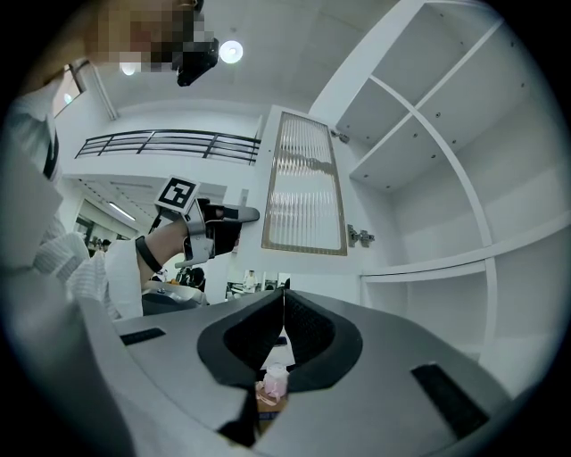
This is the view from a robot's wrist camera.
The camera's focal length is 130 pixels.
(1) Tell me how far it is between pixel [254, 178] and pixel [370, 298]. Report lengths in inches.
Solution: 16.5
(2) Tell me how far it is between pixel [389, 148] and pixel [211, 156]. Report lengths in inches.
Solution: 102.0
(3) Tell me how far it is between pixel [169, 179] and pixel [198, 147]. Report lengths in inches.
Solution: 104.4
